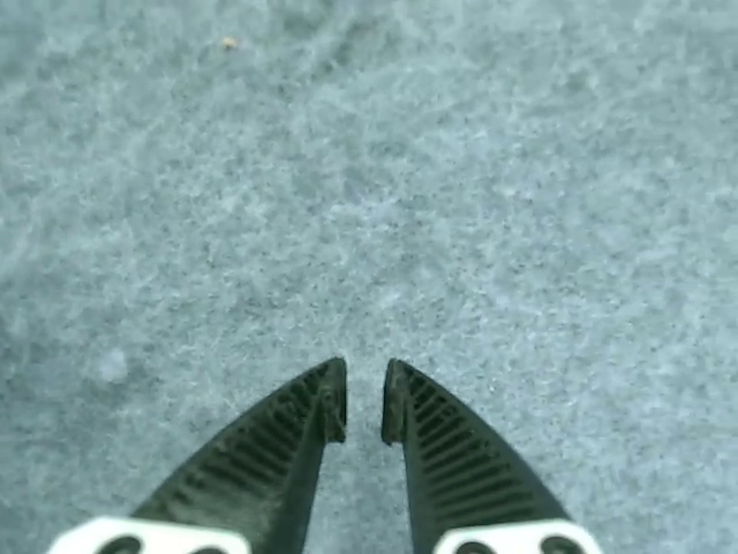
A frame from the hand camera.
Please estimate how far the surface at (567, 525) lies from the surface at (386, 315). Measure in inches. Tell me briefly.
Going straight from the surface at (567, 525) to the surface at (386, 315) covers 3 inches.
Estimate the real-world distance between the surface at (340, 242) and the surface at (128, 417). Measure in inches. Tell me briefly.
The distance separating the surface at (340, 242) and the surface at (128, 417) is roughly 3 inches.
Would you say the surface at (458, 151) sits under 6.9 inches away from the camera?
Yep.
Roughly how far is the surface at (447, 337) from the surface at (458, 151) in the actual scene in inches? Tell me briefly.
Taking depth into account, the surface at (447, 337) and the surface at (458, 151) are 2 inches apart.
From the viewpoint of this shot, is the surface at (128, 417) under 3 inches away?
Nope.
Depth ordering question: the surface at (567, 525) in front of the surface at (340, 242) relative to the camera?
Yep.
Need depth of the surface at (386, 315) from the camera. Measure in inches. Tell me briefly.
From the viewpoint of this photo, the surface at (386, 315) is 5 inches away.
